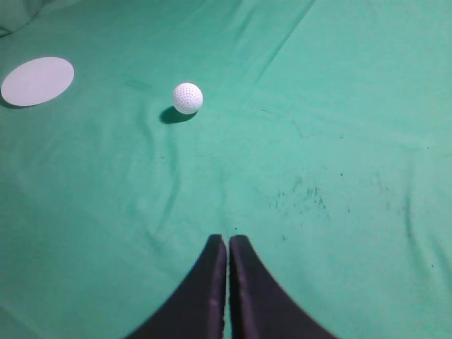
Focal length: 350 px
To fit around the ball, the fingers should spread 3.8cm.
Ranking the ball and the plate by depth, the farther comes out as the plate.
